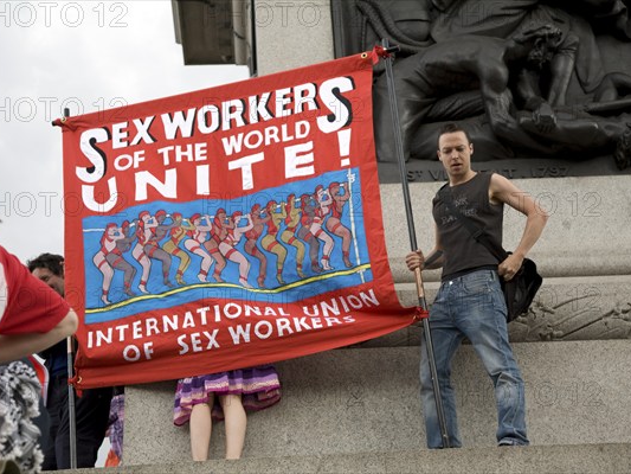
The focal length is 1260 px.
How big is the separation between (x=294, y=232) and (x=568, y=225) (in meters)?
2.32

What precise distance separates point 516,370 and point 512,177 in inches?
107

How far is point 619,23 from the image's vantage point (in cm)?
989

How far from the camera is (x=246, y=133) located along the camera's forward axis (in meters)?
7.87

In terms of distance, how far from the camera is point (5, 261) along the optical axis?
3885mm

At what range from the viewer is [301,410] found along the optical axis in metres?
7.57

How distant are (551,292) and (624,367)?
685 mm

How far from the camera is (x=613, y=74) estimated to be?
31.8 feet

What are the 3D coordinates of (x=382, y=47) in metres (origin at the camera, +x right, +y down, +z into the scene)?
(0.42, -1.16, 7.74)

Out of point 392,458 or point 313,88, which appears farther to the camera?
point 313,88

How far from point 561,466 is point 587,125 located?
4.08 metres

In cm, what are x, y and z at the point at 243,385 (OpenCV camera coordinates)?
(-42, 87, 734)

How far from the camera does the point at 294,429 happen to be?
24.6 feet

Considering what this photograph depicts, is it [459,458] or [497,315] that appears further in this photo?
[497,315]

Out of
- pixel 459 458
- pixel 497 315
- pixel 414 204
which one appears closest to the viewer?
pixel 459 458

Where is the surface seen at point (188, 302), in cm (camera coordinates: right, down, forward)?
(-75, 39, 745)

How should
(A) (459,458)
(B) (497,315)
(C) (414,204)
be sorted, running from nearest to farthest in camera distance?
(A) (459,458), (B) (497,315), (C) (414,204)

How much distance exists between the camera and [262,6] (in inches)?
395

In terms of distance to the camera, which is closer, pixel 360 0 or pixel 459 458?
pixel 459 458

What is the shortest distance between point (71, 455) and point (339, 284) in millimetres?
1827

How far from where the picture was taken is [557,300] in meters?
8.09

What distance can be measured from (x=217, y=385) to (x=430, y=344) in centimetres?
127

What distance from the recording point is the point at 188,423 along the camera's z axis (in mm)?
7463
